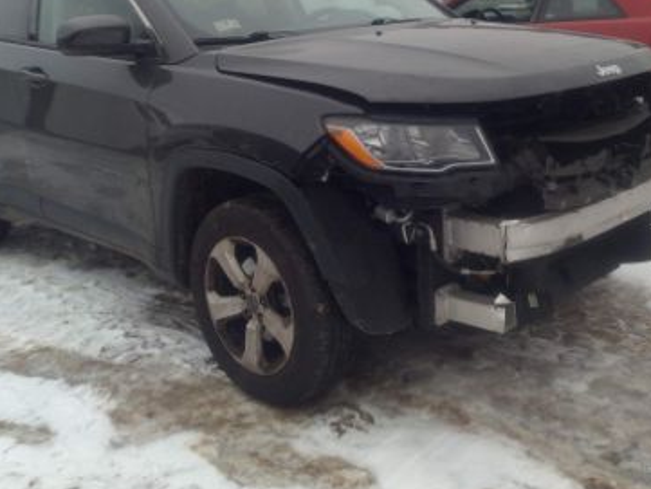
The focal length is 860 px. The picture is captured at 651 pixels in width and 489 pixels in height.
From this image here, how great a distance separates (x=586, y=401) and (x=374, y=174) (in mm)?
1249

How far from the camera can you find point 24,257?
5336 mm

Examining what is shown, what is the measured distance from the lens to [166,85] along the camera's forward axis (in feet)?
11.1

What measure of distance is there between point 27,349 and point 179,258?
99cm

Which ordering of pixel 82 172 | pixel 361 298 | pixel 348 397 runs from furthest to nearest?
pixel 82 172, pixel 348 397, pixel 361 298

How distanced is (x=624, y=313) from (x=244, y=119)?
197 cm

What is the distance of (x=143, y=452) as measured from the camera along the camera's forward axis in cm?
317

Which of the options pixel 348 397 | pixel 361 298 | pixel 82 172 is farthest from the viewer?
pixel 82 172

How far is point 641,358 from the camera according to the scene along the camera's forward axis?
11.4 ft

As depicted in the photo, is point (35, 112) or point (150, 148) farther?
point (35, 112)

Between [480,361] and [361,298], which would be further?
[480,361]

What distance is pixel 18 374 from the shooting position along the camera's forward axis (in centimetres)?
383

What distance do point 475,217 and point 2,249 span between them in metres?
3.71

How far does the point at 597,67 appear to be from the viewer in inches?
120

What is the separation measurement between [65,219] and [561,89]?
2.53 meters

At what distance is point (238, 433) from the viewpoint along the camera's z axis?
3230 millimetres

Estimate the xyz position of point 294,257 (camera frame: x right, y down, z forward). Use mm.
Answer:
(-104, 42, 2984)

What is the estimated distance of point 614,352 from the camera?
3.54 meters

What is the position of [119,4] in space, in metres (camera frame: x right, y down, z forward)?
(-0.88, -1.03, 3.71)

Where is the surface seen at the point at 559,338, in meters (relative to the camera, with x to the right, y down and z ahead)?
(1.01, 0.40, 3.70)

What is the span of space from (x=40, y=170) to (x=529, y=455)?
2740mm

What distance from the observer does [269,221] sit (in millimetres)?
3045

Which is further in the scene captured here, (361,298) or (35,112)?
(35,112)
